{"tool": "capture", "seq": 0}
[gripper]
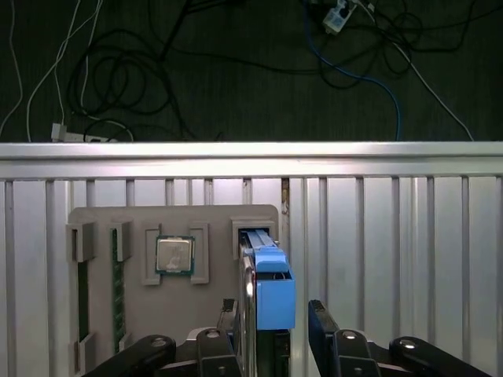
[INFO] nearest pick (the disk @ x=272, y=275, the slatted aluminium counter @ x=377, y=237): The disk.
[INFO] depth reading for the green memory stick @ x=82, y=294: 29.7 cm.
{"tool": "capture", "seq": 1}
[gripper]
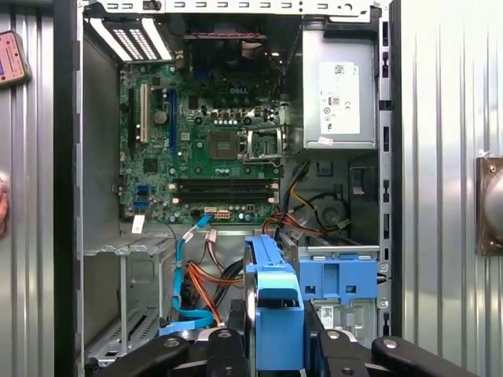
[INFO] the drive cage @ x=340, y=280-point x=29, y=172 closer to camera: The drive cage @ x=340, y=280.
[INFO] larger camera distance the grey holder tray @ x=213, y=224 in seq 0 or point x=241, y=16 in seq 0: Point x=241, y=16 in seq 0.
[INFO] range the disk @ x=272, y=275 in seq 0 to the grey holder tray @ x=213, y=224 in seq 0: 15.3 cm.
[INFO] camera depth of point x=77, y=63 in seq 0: 114.0 cm.
